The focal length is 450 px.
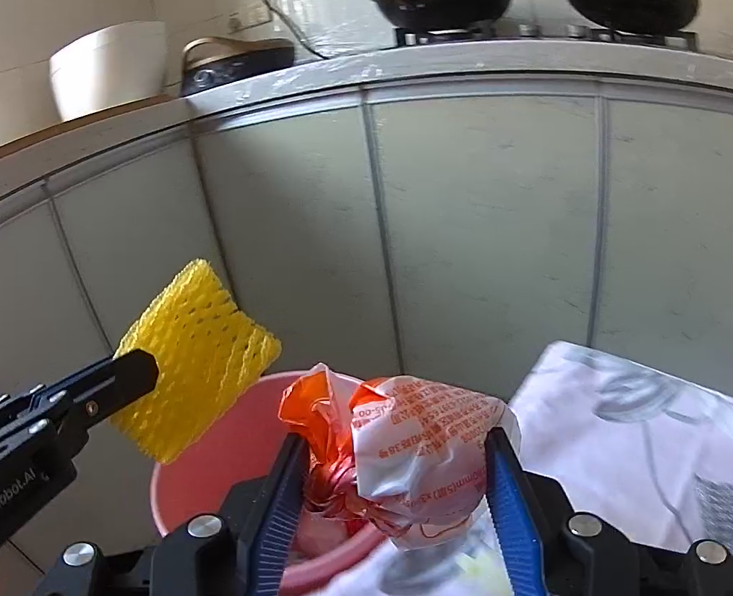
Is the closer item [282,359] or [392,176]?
[392,176]

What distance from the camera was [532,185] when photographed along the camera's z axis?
70.2 centimetres

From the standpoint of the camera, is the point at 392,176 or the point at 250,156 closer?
the point at 392,176

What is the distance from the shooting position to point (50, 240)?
0.555 metres

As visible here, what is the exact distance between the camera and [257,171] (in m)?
0.853

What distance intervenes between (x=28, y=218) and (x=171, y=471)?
1.492ft

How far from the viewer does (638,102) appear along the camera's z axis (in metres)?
0.569

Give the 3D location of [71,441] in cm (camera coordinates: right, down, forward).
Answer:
(-9.3, 4.2, 11.2)

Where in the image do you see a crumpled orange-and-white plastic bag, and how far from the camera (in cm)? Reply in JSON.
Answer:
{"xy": [408, 457], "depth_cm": 10.1}

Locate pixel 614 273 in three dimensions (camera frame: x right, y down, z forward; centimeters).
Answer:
(44.7, -5.0, 72.2)

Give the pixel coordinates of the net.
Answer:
[196,356]

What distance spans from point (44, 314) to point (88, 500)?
321 mm

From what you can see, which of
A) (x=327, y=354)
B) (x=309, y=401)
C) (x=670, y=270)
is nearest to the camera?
(x=309, y=401)

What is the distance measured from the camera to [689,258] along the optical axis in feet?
2.141

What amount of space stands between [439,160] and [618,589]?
2.443ft

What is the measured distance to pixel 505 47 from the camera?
0.592 meters

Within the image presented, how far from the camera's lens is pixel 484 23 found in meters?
0.810

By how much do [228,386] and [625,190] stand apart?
71.3cm

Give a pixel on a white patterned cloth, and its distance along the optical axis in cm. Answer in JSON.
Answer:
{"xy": [609, 500], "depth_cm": 25.7}

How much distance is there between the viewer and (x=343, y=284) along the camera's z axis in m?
0.922
